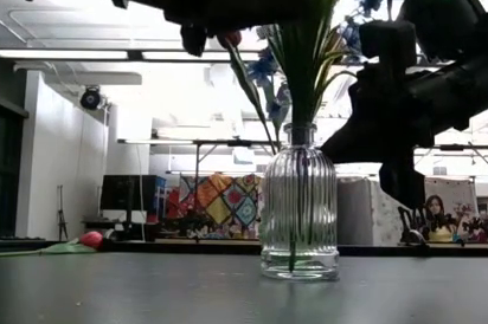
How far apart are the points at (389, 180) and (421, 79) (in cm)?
11.6
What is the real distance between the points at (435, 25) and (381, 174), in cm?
15.3
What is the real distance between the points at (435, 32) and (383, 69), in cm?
8.6
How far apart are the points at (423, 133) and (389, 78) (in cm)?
5.9
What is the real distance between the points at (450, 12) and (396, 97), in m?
0.115
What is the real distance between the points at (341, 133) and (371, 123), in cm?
2.8
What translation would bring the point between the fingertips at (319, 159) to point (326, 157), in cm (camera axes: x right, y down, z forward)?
0.5, 0.0, -0.6
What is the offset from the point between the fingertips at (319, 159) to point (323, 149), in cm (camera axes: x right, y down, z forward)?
0.4, -0.8, -0.1
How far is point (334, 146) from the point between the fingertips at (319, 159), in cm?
1.8
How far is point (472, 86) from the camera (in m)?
0.350
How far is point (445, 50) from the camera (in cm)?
38.0
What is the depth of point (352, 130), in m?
0.347
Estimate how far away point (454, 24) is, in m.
0.363
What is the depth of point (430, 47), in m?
0.381
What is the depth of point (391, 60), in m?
0.329
